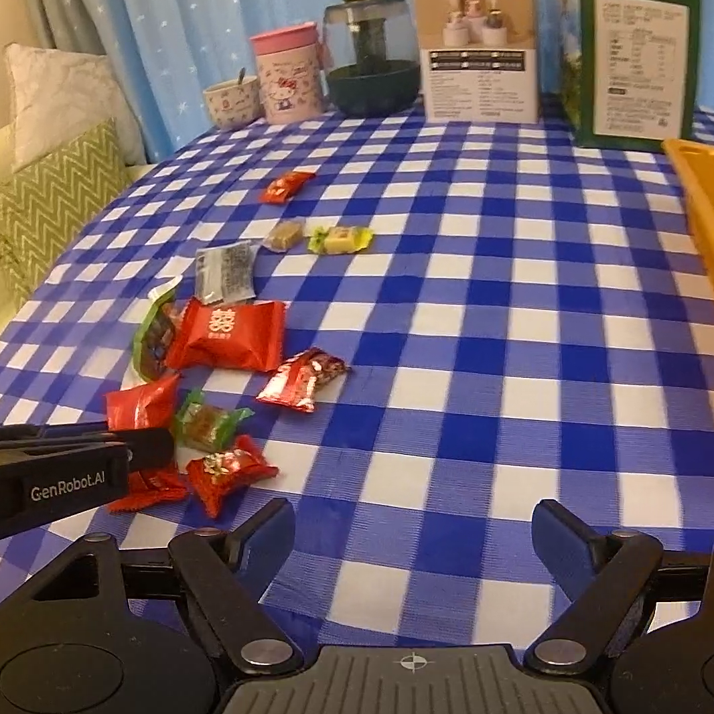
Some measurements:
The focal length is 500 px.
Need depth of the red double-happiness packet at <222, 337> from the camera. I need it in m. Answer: 0.264 metres.
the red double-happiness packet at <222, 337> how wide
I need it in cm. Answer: 3.5 centimetres.
